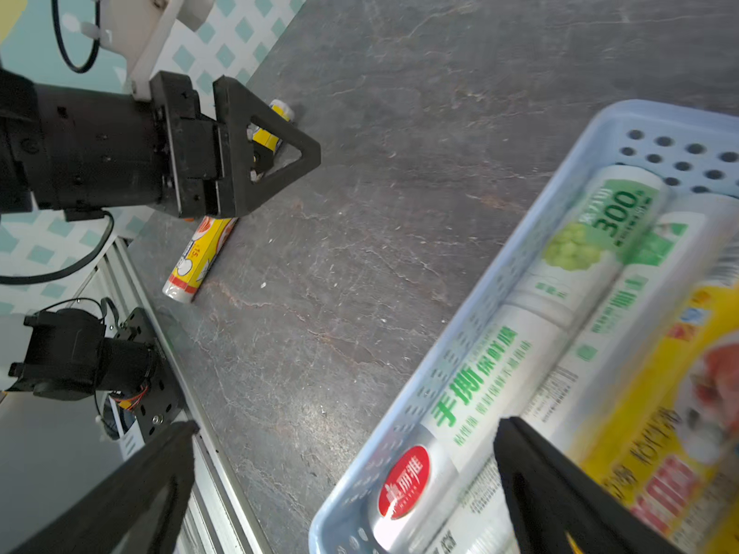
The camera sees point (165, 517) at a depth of 0.079m.
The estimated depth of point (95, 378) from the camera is 0.343m.
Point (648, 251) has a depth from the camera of 0.218m.
